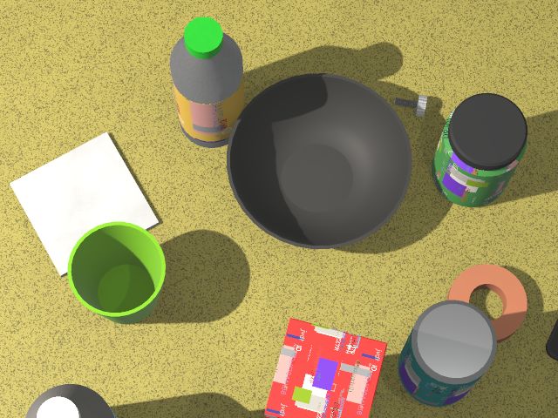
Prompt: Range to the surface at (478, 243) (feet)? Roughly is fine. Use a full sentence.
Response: Along the camera's viewing axis, the surface at (478, 243) is 4 feet out.

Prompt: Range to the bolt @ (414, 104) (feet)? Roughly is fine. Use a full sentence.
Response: Along the camera's viewing axis, the bolt @ (414, 104) is 4 feet out.

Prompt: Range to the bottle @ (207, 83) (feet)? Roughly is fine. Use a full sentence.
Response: Along the camera's viewing axis, the bottle @ (207, 83) is 4 feet out.

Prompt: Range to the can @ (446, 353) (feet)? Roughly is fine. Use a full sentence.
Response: Along the camera's viewing axis, the can @ (446, 353) is 4 feet out.

